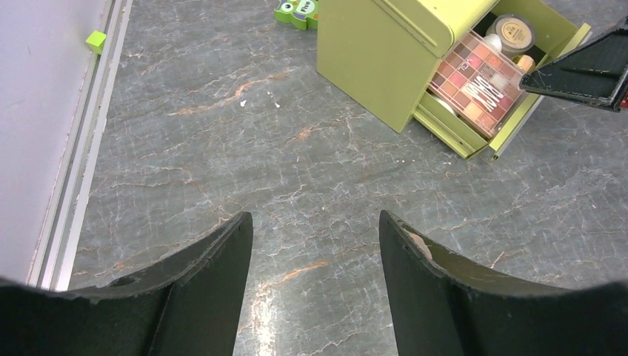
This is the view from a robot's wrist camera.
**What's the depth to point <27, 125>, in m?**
0.403 metres

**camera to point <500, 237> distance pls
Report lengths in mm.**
384 millimetres

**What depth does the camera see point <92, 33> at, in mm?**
506 millimetres

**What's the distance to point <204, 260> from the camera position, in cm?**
8.8 centimetres

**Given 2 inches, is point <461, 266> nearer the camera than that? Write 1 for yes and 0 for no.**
0

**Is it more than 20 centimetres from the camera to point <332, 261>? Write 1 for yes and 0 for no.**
1

